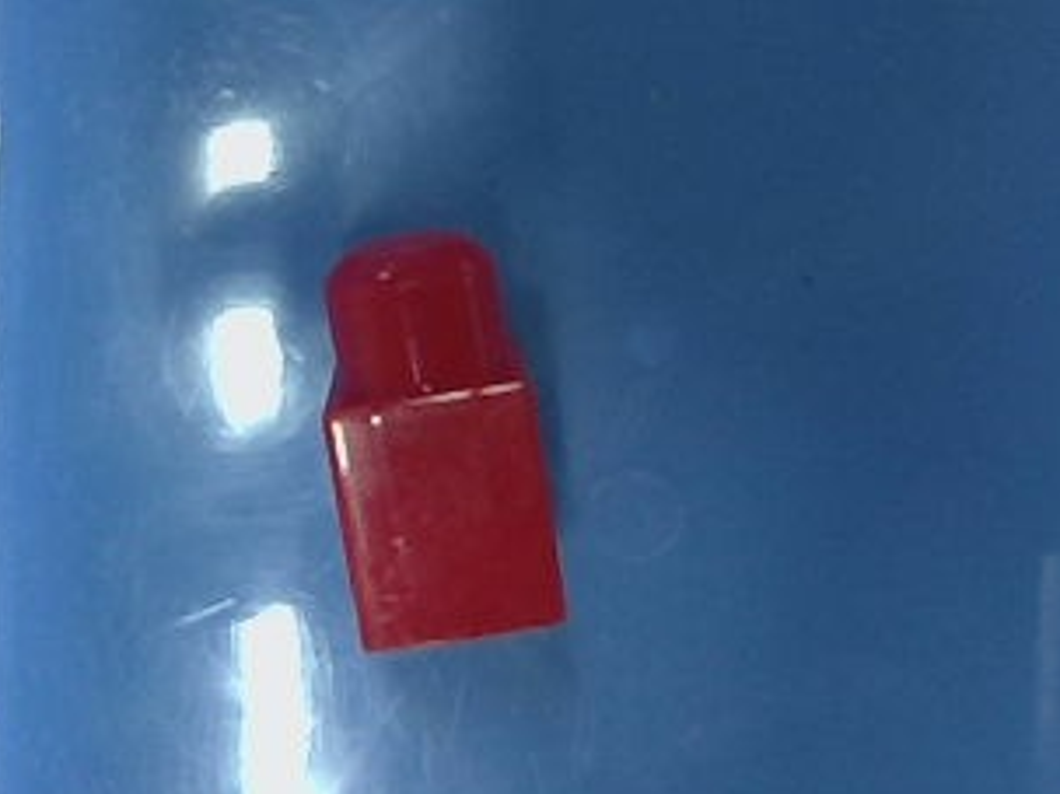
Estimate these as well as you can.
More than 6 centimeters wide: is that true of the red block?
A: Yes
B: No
B: No

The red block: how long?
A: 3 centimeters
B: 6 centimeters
B: 6 centimeters

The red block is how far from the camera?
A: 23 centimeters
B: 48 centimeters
A: 23 centimeters

